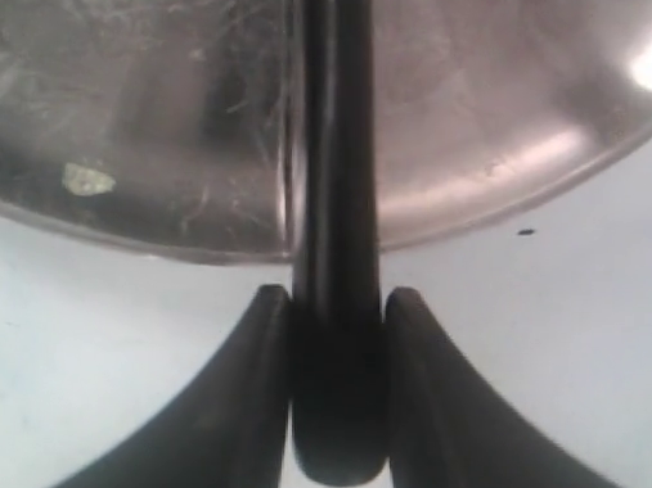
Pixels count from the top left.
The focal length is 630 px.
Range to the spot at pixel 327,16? 114 mm
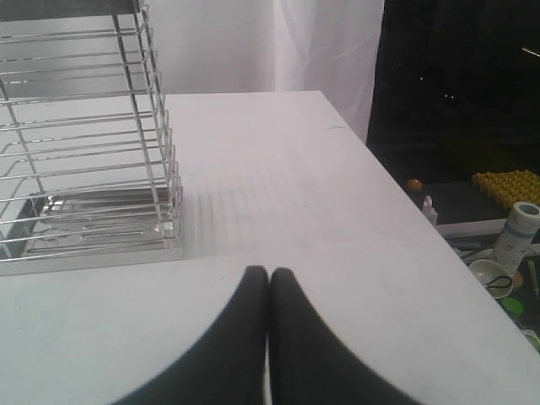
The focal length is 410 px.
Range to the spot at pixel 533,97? 2339 mm
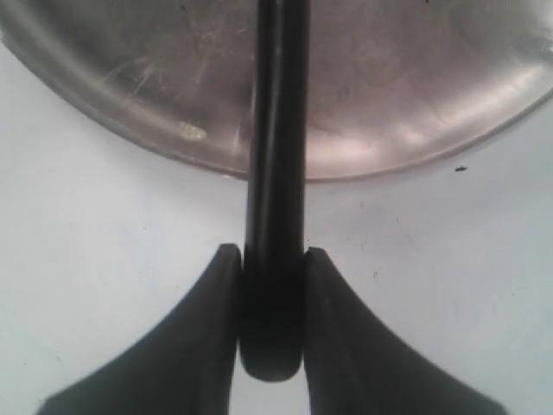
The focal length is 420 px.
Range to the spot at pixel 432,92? 159 mm
